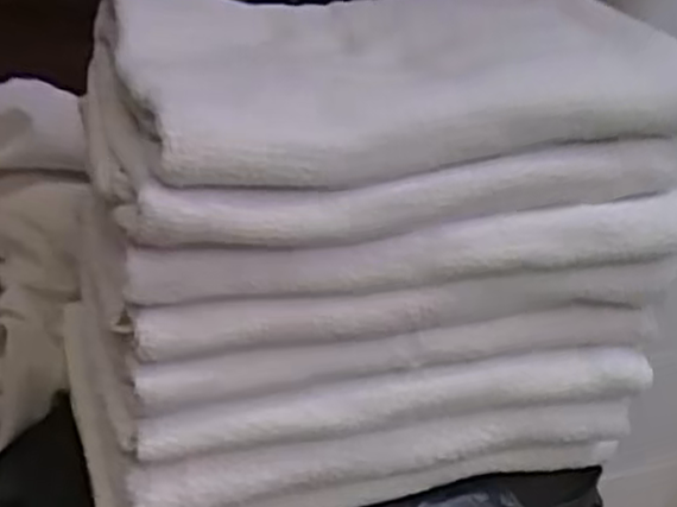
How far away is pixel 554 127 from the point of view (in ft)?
1.545

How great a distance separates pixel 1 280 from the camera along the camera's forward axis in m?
0.668

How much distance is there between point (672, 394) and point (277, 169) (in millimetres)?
521

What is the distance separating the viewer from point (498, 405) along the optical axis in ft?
1.748

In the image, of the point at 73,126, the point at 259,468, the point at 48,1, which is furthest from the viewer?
the point at 48,1

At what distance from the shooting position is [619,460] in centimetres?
83.1

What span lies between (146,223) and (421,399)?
0.192 metres

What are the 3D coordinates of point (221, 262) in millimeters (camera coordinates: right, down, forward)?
(-55, 4, 430)

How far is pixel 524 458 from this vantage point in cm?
57.9

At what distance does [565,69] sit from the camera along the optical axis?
0.487m

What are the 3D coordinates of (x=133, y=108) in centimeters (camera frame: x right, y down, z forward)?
(-10.5, -7.4, 46.2)

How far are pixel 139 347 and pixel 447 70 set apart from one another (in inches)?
8.59

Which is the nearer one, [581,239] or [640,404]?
[581,239]

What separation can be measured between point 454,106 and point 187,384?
0.195 meters

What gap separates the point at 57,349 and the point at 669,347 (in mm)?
491

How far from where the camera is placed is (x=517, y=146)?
46.4cm

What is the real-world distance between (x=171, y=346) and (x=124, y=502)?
3.74 inches

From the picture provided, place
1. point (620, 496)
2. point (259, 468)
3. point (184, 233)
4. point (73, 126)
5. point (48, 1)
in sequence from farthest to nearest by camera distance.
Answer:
1. point (620, 496)
2. point (48, 1)
3. point (73, 126)
4. point (259, 468)
5. point (184, 233)

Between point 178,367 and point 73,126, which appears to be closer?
point 178,367

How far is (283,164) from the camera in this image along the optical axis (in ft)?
1.363

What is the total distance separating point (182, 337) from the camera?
0.443m

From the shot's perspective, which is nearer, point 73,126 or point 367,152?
point 367,152

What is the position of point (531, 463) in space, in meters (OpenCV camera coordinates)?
(0.125, 0.136, 0.585)
